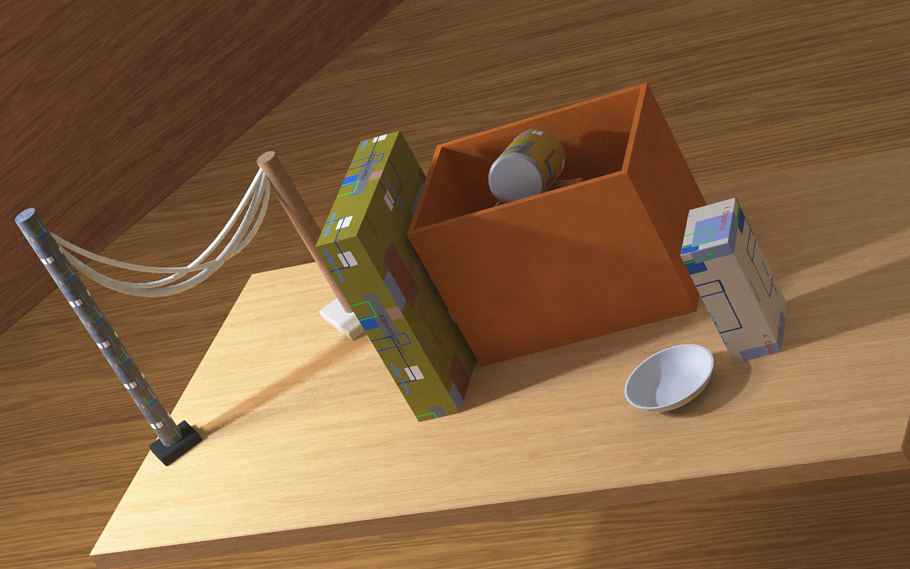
Q: Find the distance between the can at (527, 166) and the camera. Use feet. No need to be exact.
A: 10 ft
Q: what is distance of the bowl at (670, 378) to the camera
Use feet. No need to be exact.
A: 10 ft
Q: distance camera the box at (395, 278)
Use feet. No need to be exact.
A: 10 ft
Q: The bowl at (670, 378) and the can at (527, 166): distance in feet? No need to be exact.
A: 1 ft
Q: Tell me which of the spot at (443, 462) and the spot at (156, 150) is more distant from the lens.
A: the spot at (156, 150)
Q: I want to know how far the spot at (237, 238) is from the camera. Use feet. No need to be exact.
A: 11 ft
Q: What is the depth value of the spot at (734, 240) in feet? No need to be exact.
A: 9 ft
Q: Give the 3D distance separating the box at (395, 278) and the spot at (237, 238). Use feet. No need to be exact.
A: 1 ft
